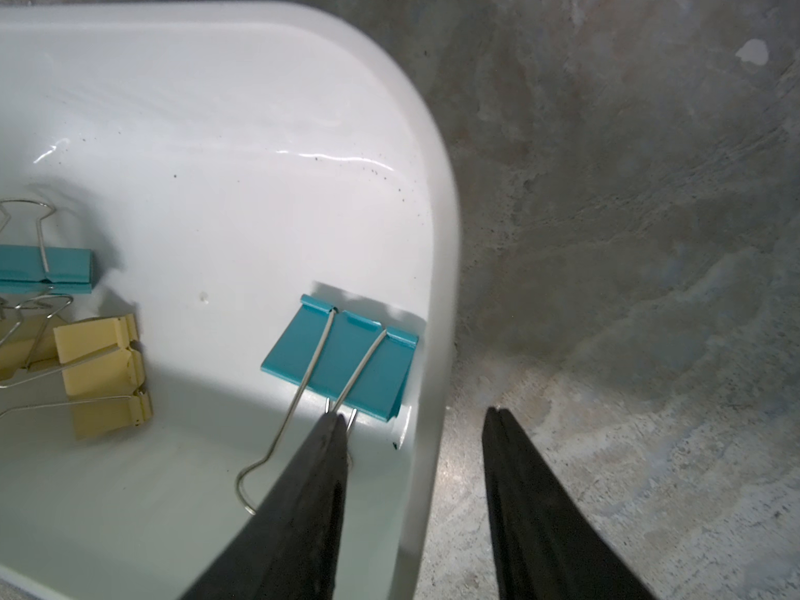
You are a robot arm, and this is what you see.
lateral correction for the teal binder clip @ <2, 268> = Left
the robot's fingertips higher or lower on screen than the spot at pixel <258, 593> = Higher
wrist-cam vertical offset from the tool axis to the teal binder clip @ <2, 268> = Up by 2.1cm
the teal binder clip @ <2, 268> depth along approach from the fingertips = 8.9cm
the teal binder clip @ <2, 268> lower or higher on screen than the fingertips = Higher
